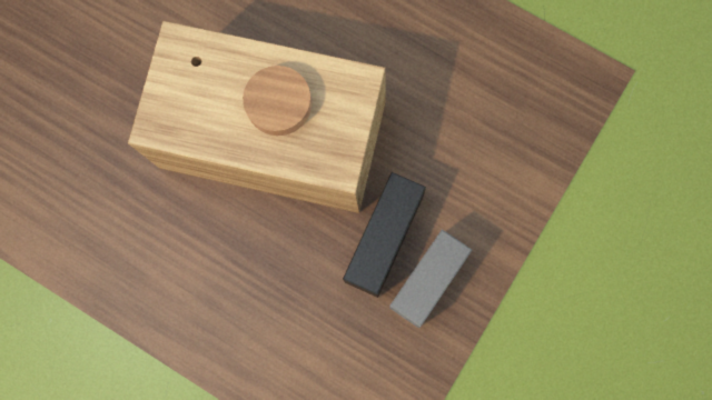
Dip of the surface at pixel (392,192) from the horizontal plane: 0 degrees
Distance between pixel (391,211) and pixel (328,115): 7 cm
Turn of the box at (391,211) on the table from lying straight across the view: 66 degrees
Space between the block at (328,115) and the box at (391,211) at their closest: 1 cm
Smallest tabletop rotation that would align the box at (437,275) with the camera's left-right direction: 55 degrees
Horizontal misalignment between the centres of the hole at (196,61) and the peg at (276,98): 5 cm
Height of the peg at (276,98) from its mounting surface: 1 cm
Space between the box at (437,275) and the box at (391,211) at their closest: 1 cm
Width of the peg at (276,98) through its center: 4 cm
